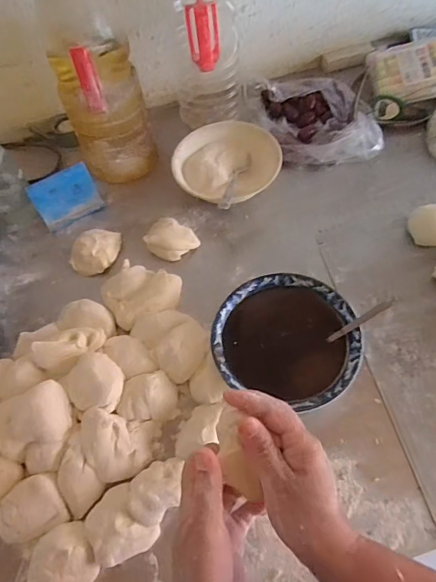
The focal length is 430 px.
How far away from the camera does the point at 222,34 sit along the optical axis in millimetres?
647

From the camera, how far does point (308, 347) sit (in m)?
0.577

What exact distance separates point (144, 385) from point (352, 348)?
24.9 centimetres

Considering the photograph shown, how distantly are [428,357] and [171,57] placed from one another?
641mm

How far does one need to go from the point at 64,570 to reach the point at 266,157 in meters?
0.603

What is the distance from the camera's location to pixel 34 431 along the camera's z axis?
470 mm

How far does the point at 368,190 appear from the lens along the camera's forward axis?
68.9 cm

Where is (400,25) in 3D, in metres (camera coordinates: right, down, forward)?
(0.351, -0.510, 0.822)

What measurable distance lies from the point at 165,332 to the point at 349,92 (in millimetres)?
548

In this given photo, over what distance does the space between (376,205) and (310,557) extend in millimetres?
527

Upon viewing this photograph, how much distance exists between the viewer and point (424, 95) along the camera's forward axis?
2.473ft

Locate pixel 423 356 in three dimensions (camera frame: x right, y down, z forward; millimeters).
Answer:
(260, 83, 540)

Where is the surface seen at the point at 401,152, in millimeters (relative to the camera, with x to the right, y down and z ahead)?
(310, -233, 719)

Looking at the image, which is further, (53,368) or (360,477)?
(53,368)

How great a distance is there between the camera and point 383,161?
712mm

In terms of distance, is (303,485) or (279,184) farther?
(279,184)

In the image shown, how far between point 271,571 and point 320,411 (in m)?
0.176

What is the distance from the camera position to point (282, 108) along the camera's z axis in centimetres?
77.4

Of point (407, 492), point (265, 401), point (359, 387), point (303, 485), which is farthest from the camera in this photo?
point (359, 387)

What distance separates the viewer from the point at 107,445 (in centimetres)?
47.8

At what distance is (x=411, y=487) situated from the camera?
0.466 m

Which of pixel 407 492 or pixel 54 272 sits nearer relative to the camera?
pixel 407 492

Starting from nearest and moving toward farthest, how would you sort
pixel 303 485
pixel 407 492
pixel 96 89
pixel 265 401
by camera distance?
pixel 303 485, pixel 265 401, pixel 407 492, pixel 96 89
